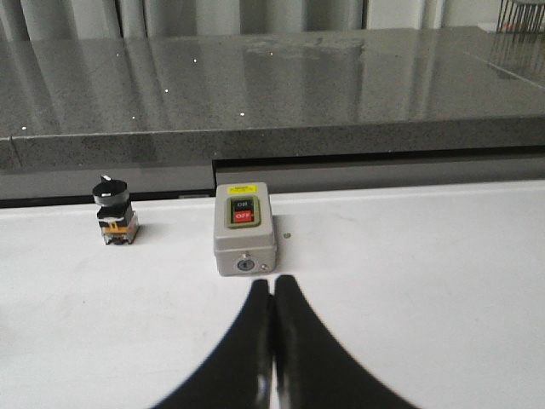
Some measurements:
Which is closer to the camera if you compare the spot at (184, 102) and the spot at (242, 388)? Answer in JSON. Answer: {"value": "spot at (242, 388)"}
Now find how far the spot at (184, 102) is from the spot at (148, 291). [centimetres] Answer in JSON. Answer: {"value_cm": 28.8}
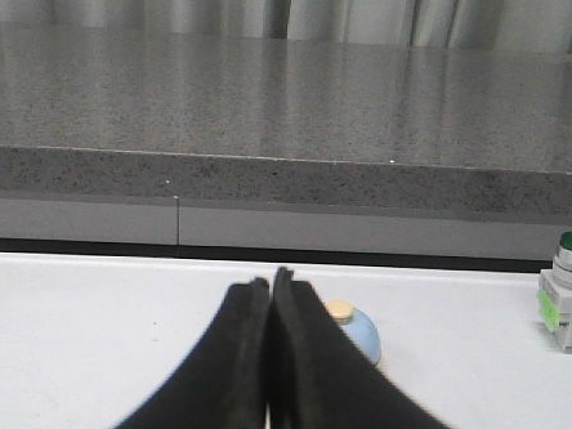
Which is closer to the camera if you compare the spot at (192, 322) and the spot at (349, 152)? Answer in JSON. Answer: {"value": "spot at (192, 322)"}
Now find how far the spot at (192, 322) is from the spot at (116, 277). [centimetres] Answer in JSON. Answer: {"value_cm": 8.9}
